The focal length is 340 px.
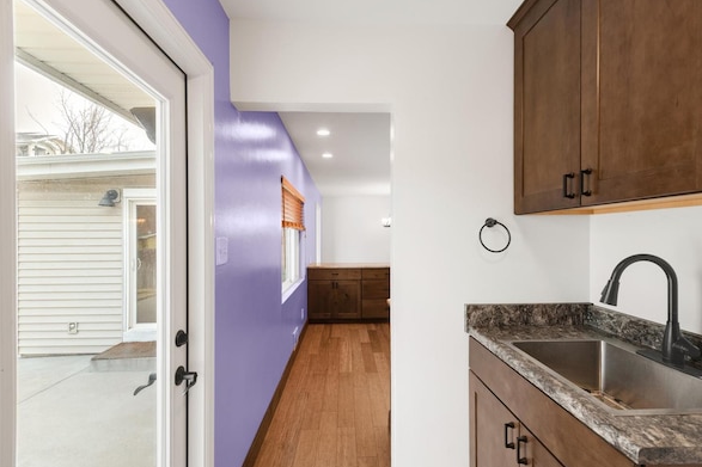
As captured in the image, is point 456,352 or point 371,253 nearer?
point 456,352

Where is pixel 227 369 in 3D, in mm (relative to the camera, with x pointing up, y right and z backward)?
(-634, -571, -1611)

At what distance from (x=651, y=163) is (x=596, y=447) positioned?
76cm

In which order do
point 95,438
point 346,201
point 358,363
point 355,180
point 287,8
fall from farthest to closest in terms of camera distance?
1. point 346,201
2. point 355,180
3. point 358,363
4. point 287,8
5. point 95,438

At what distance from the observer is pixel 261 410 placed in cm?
225

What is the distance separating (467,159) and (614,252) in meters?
0.78

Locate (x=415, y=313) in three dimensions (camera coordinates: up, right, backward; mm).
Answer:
(-389, 314, -1662)

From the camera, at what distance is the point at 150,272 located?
1139 mm

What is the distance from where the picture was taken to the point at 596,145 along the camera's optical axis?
3.72ft

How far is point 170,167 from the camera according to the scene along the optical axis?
1.22 meters

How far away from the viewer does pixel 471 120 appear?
166 centimetres

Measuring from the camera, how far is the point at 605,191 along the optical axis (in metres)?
1.09

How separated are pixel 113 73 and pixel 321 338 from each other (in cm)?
415

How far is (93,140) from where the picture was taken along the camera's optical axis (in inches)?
36.0

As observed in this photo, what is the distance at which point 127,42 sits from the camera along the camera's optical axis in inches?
38.3

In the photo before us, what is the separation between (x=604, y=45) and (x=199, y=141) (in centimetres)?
145

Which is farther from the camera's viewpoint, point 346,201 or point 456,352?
point 346,201

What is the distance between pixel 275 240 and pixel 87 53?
2073mm

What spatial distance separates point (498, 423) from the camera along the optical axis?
1.33 metres

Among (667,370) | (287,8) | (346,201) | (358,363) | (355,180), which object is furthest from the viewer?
(346,201)

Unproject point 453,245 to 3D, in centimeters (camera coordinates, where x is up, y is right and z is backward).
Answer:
(-6, 50, -166)

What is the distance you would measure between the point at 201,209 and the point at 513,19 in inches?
64.0

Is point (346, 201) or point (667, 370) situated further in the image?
point (346, 201)
